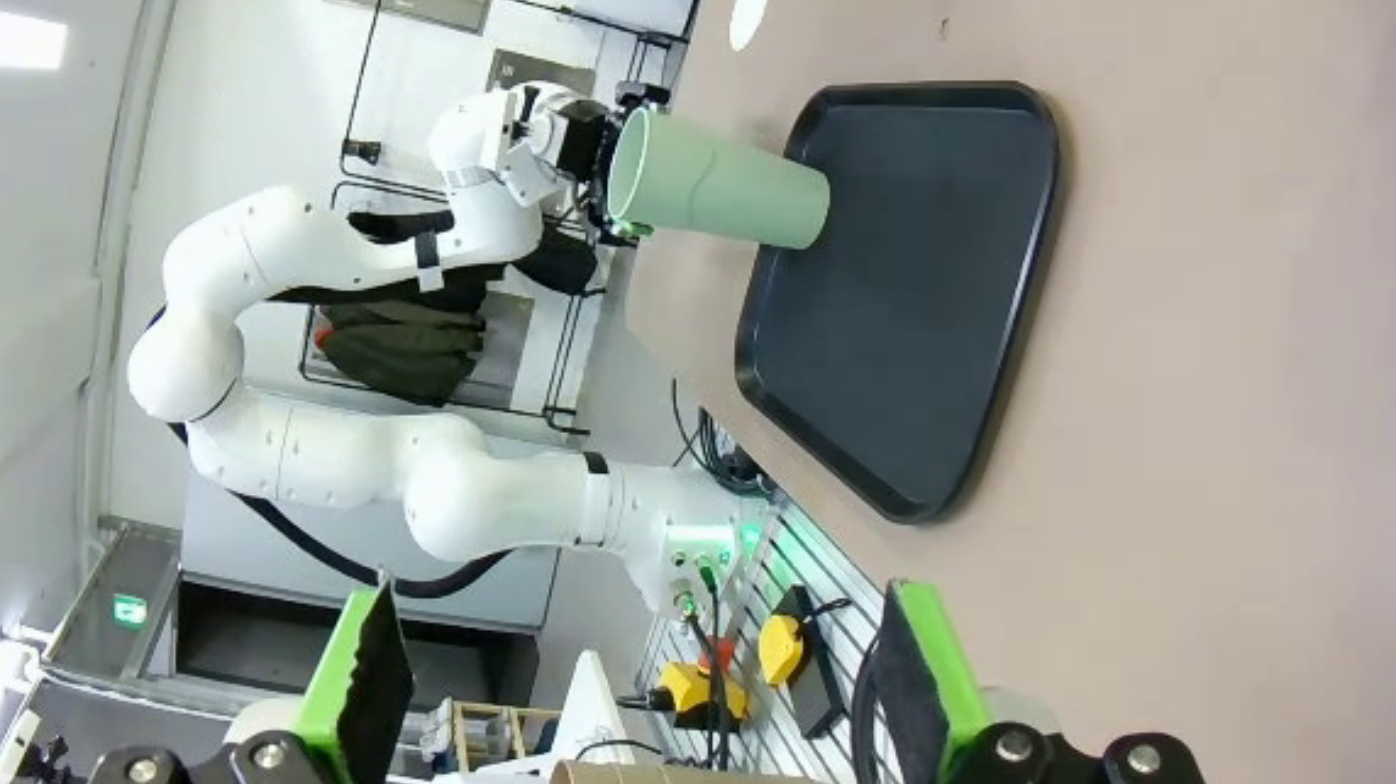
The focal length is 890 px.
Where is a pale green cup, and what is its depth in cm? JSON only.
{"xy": [677, 177], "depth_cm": 62.2}
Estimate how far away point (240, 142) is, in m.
4.027
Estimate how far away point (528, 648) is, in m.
4.682
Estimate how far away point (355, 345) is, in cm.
406.5
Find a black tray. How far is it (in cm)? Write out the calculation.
Location: (877, 330)
Opposite edges: (840, 477), (945, 83)
Apparent size = sqrt((945 - 840)^2 + (477 - 83)^2) = 408 px
Actual size: about 26.5 cm
Depth = focal length * actual size / apparent size = 890 * 26.5 / 408 = 57.8 cm
